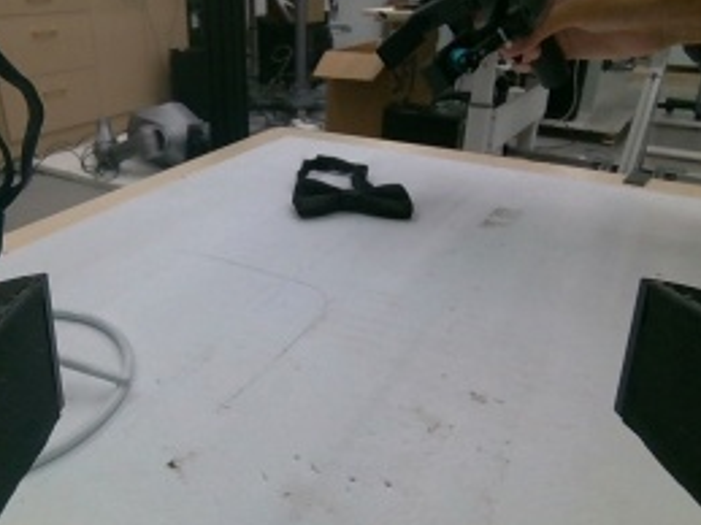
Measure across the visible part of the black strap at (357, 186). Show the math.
Real size ≈ 9.2 cm
Opposite edges: (296, 186), (404, 186)
Apparent size = 404 - 296 = 108 px
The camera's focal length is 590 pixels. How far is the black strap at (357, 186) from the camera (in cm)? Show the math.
Depth = focal length * real size / apparent size = 590 * 9.2 / 108 = 50.3 cm
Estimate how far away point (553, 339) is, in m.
0.326
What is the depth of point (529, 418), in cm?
27.0
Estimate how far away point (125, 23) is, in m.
3.040
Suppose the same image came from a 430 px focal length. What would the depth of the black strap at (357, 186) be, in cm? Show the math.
Depth = focal length * real size / apparent size = 430 * 9.2 / 108 = 36.6 cm
